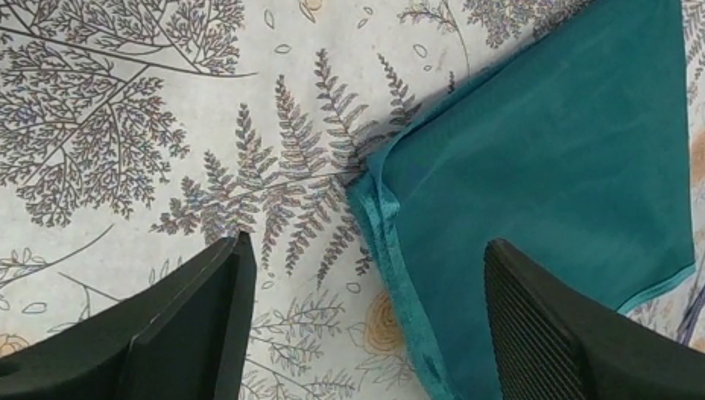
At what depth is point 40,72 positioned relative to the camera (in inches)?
7.54

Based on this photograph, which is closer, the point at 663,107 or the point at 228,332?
the point at 228,332

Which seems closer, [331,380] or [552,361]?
[552,361]

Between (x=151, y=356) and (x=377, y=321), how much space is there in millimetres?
238

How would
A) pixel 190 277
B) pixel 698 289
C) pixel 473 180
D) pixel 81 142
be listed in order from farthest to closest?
1. pixel 698 289
2. pixel 473 180
3. pixel 81 142
4. pixel 190 277

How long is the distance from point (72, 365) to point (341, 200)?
0.204 meters

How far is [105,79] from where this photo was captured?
0.203 meters

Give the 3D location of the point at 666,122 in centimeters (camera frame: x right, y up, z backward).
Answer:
(19.0, 4.7, -38.5)

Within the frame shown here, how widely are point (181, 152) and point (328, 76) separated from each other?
64 millimetres

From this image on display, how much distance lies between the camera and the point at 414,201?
0.275 metres

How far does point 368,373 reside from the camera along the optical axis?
32.4cm

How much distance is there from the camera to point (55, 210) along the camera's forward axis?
0.682 feet

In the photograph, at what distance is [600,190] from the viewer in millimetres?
378

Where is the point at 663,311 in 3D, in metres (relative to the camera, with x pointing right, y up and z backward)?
(0.248, -0.088, -0.516)

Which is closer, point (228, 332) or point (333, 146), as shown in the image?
point (228, 332)

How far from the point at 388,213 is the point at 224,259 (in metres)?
0.145

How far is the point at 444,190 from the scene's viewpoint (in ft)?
0.957

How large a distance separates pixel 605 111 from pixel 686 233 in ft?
0.530

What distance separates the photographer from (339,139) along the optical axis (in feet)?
0.871

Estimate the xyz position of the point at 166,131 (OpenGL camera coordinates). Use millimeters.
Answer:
(-62, 23, -221)

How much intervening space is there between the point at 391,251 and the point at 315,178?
47 millimetres

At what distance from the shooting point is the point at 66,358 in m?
0.080

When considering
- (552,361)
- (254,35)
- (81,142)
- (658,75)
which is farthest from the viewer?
(658,75)
